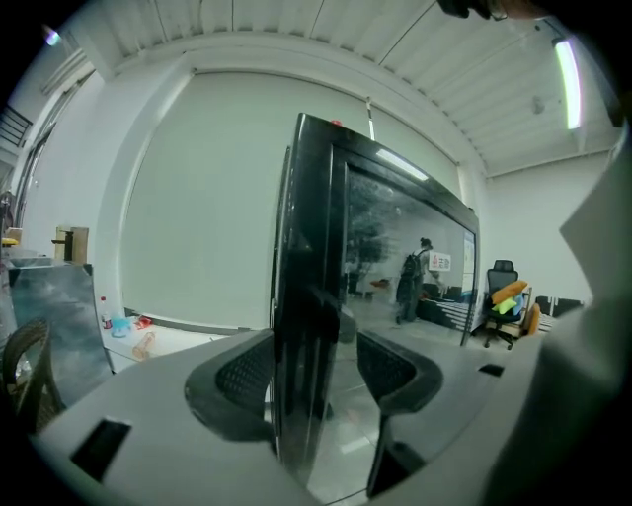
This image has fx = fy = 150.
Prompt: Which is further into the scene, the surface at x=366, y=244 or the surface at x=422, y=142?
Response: The surface at x=422, y=142

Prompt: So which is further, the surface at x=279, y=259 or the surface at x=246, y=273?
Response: The surface at x=246, y=273

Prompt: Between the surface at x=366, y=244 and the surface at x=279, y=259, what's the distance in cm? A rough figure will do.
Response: 7cm

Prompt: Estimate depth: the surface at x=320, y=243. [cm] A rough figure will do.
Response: 9cm

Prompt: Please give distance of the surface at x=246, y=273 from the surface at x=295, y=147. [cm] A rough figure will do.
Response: 83cm

